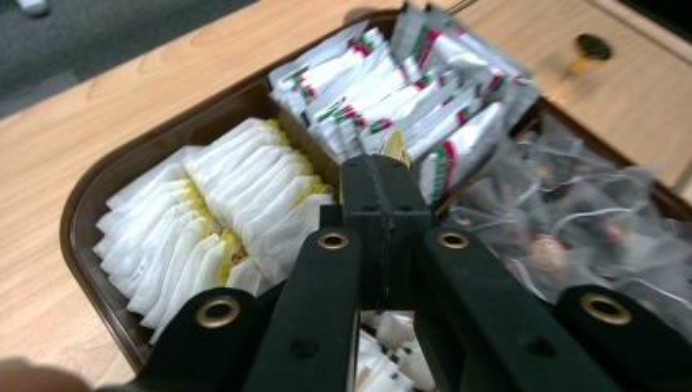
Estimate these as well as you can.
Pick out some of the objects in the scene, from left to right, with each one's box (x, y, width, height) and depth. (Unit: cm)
- brown plastic tray: [59, 10, 633, 361], 20.0 cm
- white tea bag: [96, 178, 95, 60], 17.7 cm
- white tea bag: [106, 145, 95, 64], 19.5 cm
- white tea bag: [109, 203, 87, 96], 17.0 cm
- white tea bag: [127, 211, 72, 104], 18.0 cm
- white tea bag: [150, 234, 70, 111], 16.9 cm
- white tea bag: [194, 230, 54, 62], 17.9 cm
- white tea bag: [225, 256, 48, 41], 18.1 cm
- white tea bag: [232, 163, 80, 72], 19.2 cm
- white tea bag: [237, 176, 85, 74], 19.7 cm
- white tea bag: [246, 193, 87, 93], 19.2 cm
- white paper packet: [268, 21, 99, 67], 23.2 cm
- white paper packet: [273, 28, 112, 86], 21.2 cm
- white paper packet: [401, 90, 79, 72], 20.2 cm
- white paper packet: [418, 103, 85, 101], 18.9 cm

